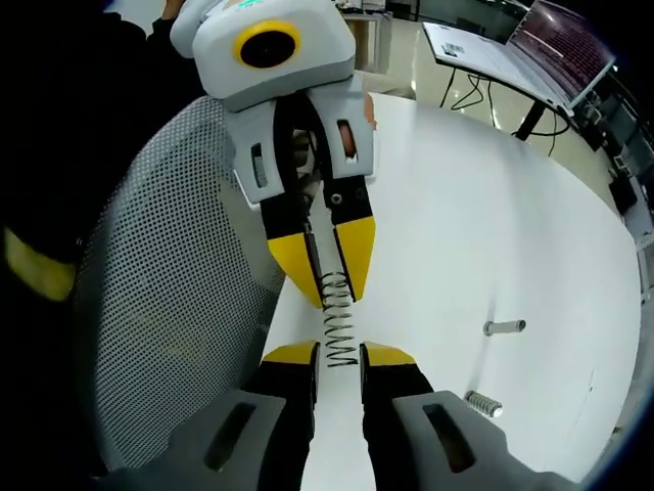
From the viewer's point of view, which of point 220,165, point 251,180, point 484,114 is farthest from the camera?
point 484,114

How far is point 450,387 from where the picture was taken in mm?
169

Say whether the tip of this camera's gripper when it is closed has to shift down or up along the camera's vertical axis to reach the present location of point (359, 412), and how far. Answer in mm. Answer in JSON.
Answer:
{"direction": "down", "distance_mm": 100}

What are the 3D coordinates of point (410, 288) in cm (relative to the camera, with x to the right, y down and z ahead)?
(7.7, 4.0, 21.1)

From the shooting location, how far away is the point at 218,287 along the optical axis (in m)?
0.181

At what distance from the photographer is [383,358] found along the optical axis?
8.8 cm

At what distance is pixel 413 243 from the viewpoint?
0.228 metres

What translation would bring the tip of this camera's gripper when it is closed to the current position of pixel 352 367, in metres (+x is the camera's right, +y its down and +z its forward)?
(0.012, 0.053, 0.063)

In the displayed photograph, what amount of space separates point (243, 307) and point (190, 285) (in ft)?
0.227

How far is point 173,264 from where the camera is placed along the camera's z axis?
0.140m

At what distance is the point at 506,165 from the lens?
10.33 inches

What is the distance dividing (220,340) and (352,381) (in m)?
0.138

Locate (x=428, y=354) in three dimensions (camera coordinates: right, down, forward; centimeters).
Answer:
(9.4, 10.5, 18.5)

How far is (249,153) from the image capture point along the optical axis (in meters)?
0.106

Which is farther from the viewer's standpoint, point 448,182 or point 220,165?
point 448,182

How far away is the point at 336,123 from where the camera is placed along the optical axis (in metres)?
0.103

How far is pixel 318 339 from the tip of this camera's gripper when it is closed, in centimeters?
8.3

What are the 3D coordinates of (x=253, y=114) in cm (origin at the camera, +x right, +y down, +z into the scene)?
(-4.6, -7.7, 10.0)

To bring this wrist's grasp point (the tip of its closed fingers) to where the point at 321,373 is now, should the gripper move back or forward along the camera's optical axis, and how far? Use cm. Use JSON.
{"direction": "forward", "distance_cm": 6.2}

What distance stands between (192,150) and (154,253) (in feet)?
0.281

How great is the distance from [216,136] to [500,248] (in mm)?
329

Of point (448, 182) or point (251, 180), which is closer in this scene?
point (251, 180)

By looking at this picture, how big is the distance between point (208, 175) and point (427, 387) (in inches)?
7.94

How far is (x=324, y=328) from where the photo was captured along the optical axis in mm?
204

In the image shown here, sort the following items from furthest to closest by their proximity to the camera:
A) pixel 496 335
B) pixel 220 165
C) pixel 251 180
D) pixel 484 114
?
pixel 484 114 → pixel 496 335 → pixel 220 165 → pixel 251 180

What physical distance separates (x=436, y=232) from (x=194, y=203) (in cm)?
24.8
